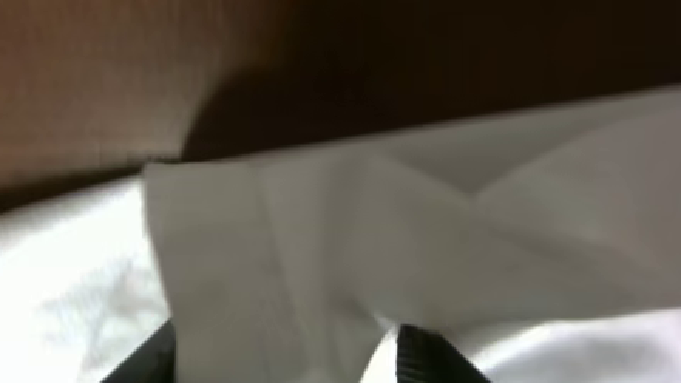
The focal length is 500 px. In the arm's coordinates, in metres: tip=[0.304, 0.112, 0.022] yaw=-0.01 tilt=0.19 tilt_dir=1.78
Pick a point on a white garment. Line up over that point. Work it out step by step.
White garment: at (476, 229)
Going straight down, the gripper lands at: (298, 304)
Gap right in the picture ≈ 0.042 m
Gap up in the picture ≈ 0.015 m
Picture right, in the arm's axes = (cos(yaw), sin(yaw)) = (cos(-0.01), sin(-0.01)) = (1.000, -0.010)
Picture up, in the arm's axes = (-sin(yaw), cos(yaw)) = (0.010, 1.000)
Move = gap right × picture right + gap up × picture up = 0.042 × (1.000, -0.010) + 0.015 × (0.010, 1.000) = (0.042, 0.015) m
Target = tip + move = (0.304, 0.112) + (0.042, 0.015) = (0.346, 0.127) m
Distance to move = √(0.042² + 0.015²) = 0.045 m
Lined up before moving (within 0.02 m)? 0.045 ≥ 0.02, so no
